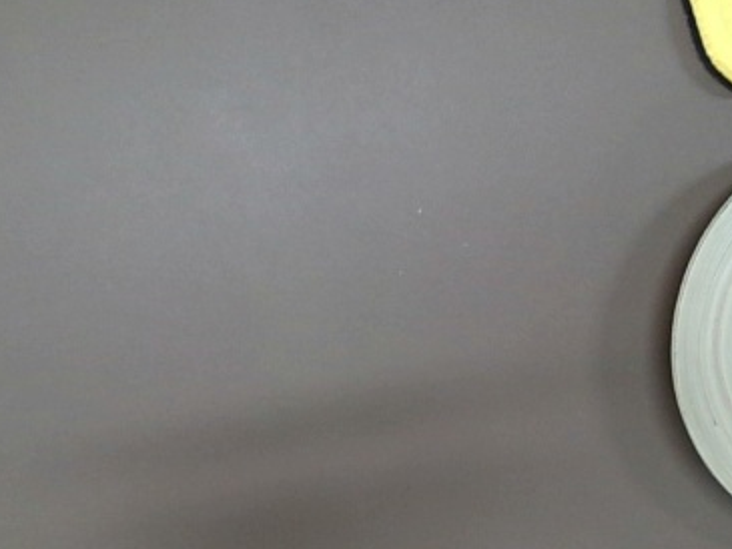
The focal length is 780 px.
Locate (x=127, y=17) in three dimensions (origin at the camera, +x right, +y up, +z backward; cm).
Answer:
(-16.2, 17.4, -53.0)

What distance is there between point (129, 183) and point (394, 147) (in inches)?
7.26

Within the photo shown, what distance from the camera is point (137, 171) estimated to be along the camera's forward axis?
1.750 ft

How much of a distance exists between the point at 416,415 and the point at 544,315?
11.6 centimetres

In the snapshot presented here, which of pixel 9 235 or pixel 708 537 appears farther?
pixel 708 537

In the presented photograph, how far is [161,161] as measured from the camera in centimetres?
53.4

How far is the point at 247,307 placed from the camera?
541 millimetres

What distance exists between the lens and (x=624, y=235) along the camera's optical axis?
0.563 meters

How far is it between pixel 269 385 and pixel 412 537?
153 mm

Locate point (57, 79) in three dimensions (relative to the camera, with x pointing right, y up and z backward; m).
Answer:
(-0.211, 0.133, -0.527)

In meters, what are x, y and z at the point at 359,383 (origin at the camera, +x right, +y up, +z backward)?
(-0.005, -0.078, -0.549)

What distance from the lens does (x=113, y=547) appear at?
0.538 m

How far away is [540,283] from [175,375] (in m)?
0.266

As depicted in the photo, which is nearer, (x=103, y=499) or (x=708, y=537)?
(x=103, y=499)

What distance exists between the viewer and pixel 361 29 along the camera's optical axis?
0.543m

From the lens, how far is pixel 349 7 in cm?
54.2

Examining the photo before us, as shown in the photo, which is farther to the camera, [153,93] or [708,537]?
[708,537]

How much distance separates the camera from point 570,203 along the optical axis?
0.559 metres

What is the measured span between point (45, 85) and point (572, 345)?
0.410m

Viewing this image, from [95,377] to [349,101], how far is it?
0.861ft

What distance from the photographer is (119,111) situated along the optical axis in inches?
20.92
